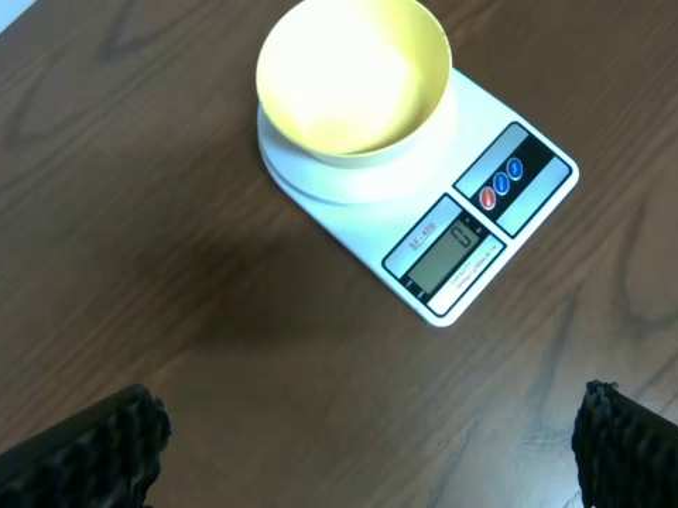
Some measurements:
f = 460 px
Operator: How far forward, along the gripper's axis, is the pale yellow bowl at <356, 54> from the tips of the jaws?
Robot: 11.1 inches.
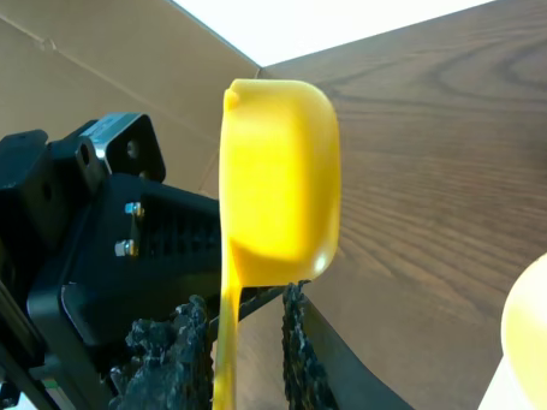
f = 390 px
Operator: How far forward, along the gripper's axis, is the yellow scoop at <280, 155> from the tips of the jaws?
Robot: 0.9 inches.
